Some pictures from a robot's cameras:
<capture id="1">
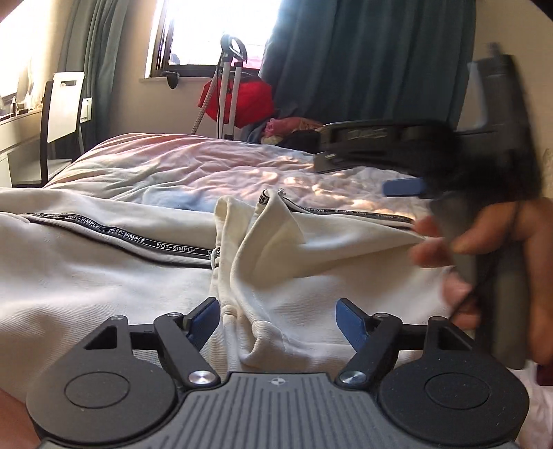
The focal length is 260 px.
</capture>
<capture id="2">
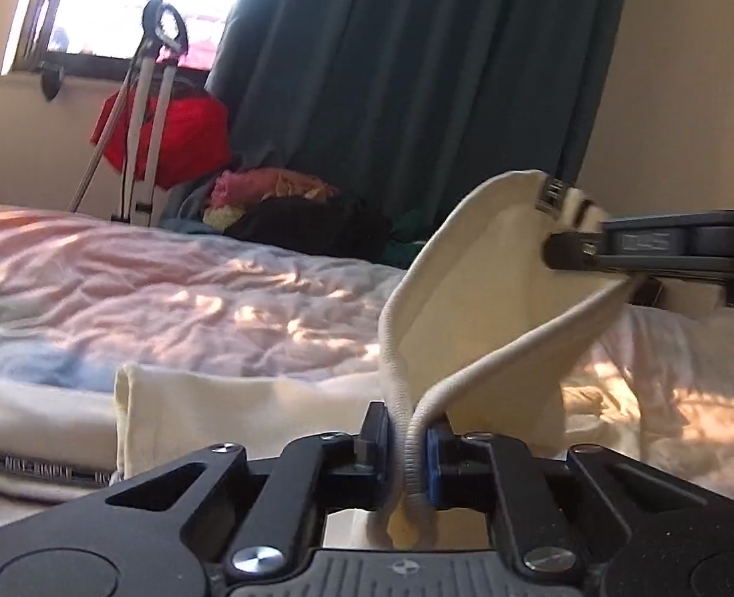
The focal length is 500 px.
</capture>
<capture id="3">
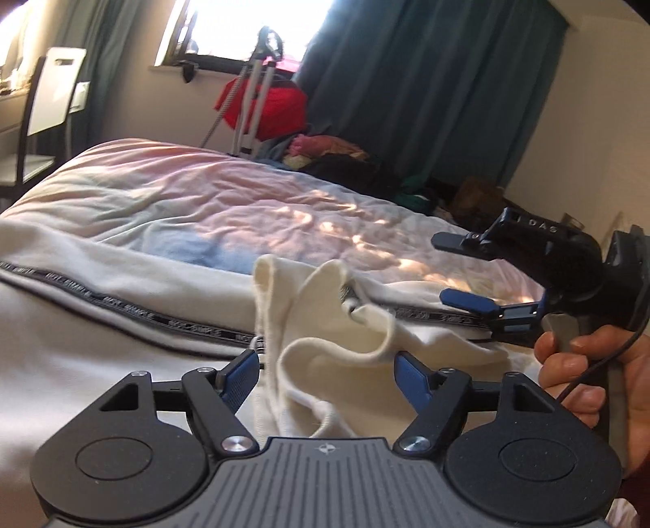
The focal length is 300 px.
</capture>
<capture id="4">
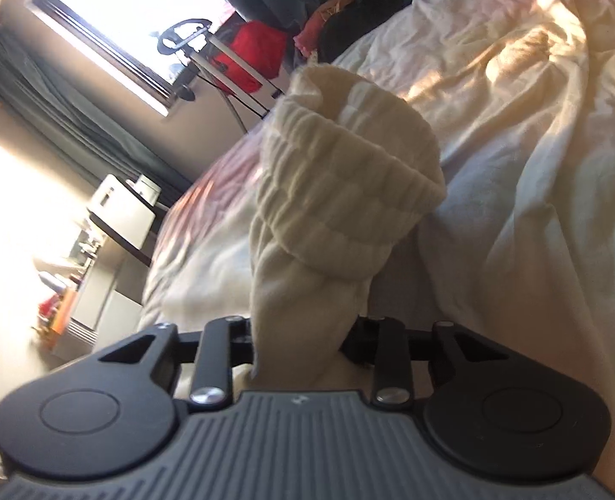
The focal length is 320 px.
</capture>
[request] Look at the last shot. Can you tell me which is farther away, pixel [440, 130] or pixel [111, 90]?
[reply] pixel [111, 90]
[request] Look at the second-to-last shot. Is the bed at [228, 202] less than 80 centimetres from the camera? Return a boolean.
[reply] true
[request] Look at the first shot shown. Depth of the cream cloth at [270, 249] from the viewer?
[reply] 23.2 centimetres
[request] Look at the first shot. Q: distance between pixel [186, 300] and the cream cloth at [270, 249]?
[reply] 8.6 centimetres
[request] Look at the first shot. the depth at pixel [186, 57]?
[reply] 143.9 centimetres
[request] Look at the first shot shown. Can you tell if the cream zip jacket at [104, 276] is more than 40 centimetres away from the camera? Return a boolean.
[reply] false
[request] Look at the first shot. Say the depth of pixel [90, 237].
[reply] 21.1 centimetres
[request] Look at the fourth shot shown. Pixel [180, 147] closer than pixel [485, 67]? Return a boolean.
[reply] false
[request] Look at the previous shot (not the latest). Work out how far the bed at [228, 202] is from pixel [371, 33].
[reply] 144.3 centimetres
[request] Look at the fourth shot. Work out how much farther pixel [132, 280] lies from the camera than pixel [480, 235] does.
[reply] 132.7 centimetres
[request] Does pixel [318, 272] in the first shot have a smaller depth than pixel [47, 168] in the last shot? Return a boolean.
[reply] true
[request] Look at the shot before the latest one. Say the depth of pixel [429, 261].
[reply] 55.1 centimetres
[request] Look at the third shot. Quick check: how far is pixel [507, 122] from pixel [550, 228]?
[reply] 205.6 centimetres
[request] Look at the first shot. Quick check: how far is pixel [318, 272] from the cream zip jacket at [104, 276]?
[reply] 19.6 centimetres
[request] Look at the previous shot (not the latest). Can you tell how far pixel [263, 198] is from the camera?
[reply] 52.3 centimetres
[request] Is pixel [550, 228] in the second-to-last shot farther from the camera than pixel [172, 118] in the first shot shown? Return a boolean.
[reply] false
